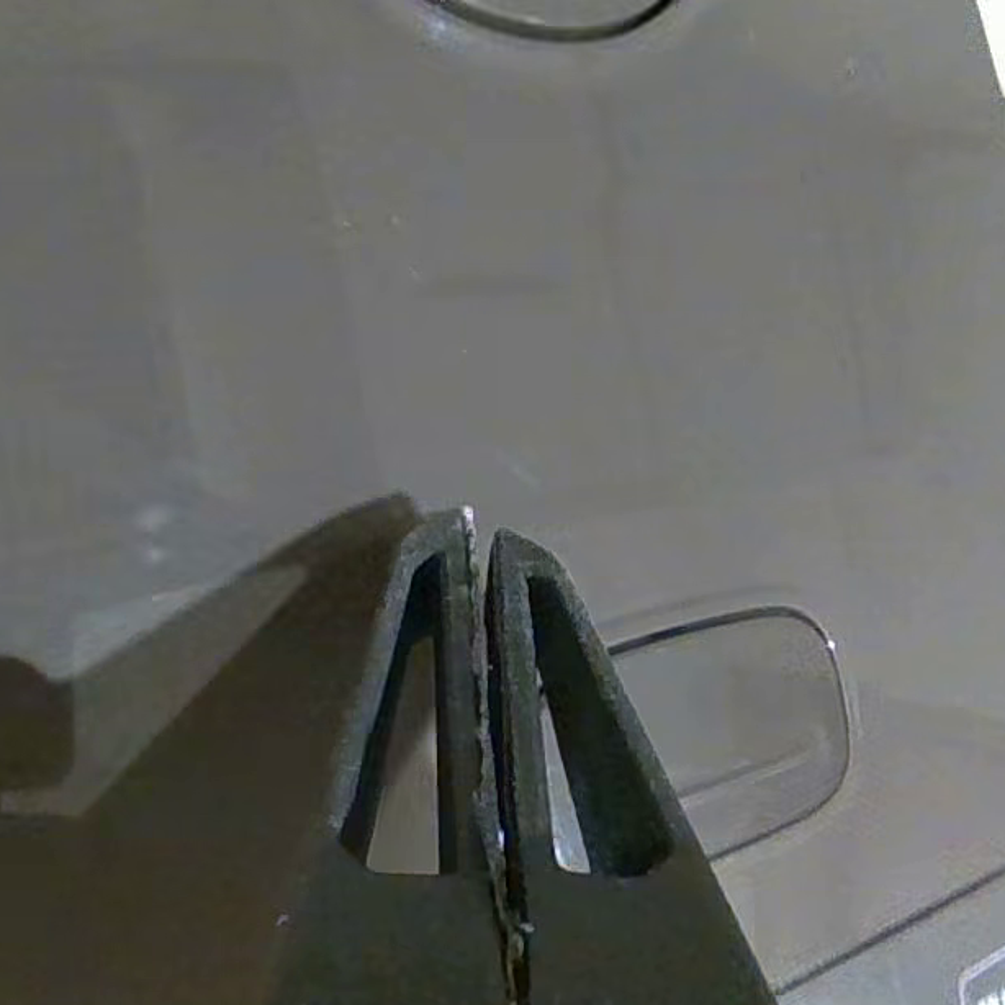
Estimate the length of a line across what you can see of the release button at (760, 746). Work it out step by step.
Actual size ≈ 3.7 cm
Endpoints: (710, 616), (791, 827)
Size in the image = sqrt((791 - 710)^2 + (827 - 616)^2) = 226 px
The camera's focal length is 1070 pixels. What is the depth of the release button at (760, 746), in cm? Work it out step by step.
Distance from the camera = focal length * actual size / size in the image = 1070 * 3.7 / 226 = 17.5 cm
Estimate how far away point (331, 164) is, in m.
0.15
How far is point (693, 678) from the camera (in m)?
0.17
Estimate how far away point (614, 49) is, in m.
0.18
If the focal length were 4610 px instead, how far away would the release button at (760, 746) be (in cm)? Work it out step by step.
Distance from the camera = focal length * actual size / size in the image = 4610 * 3.7 / 226 = 75.5 cm
